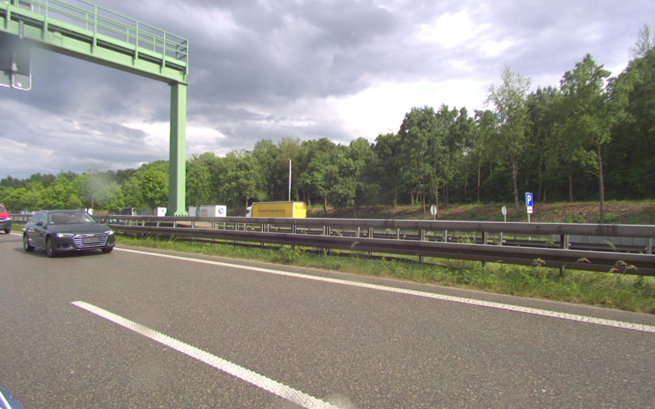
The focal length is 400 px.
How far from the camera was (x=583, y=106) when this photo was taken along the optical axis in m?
37.7

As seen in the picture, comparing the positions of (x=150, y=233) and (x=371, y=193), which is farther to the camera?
(x=371, y=193)

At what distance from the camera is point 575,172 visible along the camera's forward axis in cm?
5624

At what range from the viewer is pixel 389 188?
2596 inches

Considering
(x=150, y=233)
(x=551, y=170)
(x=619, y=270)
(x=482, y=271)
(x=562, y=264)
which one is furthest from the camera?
(x=551, y=170)

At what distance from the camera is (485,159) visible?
66.1 m

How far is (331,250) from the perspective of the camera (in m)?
10.4

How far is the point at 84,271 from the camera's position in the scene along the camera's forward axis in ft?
31.0

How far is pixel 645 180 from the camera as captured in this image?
2152 inches

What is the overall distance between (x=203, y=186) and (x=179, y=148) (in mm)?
47713

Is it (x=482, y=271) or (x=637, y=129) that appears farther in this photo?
(x=637, y=129)

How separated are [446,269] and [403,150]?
49.2 metres

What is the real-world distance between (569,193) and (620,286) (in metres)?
58.8

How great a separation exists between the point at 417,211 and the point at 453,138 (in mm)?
12792

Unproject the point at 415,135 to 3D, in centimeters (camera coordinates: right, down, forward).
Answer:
(1209, -923, 5454)

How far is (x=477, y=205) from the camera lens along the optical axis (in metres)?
65.5

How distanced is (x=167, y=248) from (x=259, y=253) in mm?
4874

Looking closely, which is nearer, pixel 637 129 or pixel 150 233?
pixel 150 233

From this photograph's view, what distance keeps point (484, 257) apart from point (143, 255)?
33.2ft

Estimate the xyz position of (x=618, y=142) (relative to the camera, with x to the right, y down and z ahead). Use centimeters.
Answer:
(3590, -747, 4972)

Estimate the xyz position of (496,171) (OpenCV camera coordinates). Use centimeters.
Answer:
(2727, -522, 6442)

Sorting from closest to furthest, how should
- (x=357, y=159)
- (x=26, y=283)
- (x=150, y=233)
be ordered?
(x=26, y=283) < (x=150, y=233) < (x=357, y=159)

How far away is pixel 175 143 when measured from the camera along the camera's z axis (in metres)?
16.8
